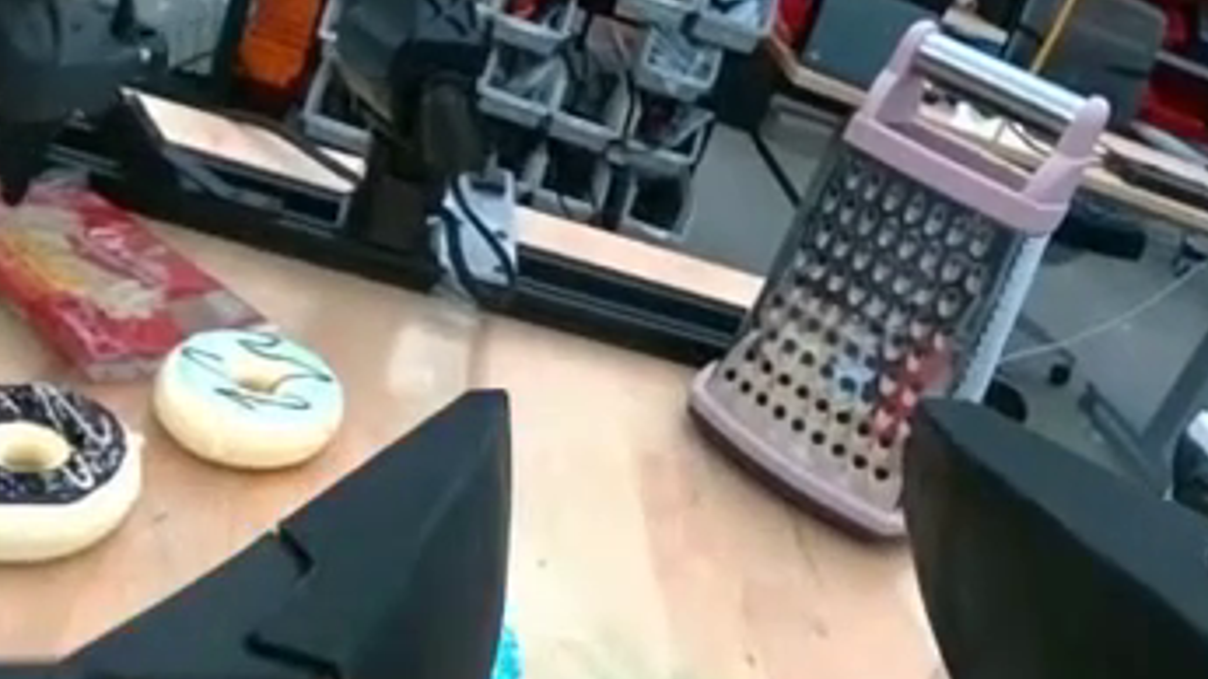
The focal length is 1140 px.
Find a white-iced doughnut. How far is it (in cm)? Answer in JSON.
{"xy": [250, 404], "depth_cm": 49.3}
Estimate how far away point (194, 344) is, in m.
0.517
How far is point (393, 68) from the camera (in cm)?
62.7
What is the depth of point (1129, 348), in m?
3.388
